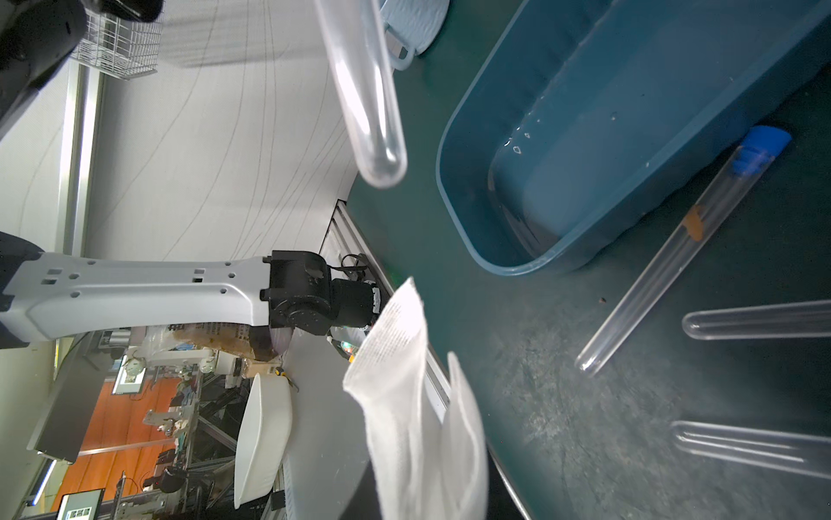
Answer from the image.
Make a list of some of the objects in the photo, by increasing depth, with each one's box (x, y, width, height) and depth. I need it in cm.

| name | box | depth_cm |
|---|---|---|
| test tube with blue cap | [576, 126, 215, 249] | 14.7 |
| blue plastic basin | [437, 0, 394, 275] | 23.4 |
| white wire basket | [72, 10, 92, 70] | 40.1 |
| white plastic tub | [234, 374, 58, 134] | 55.5 |

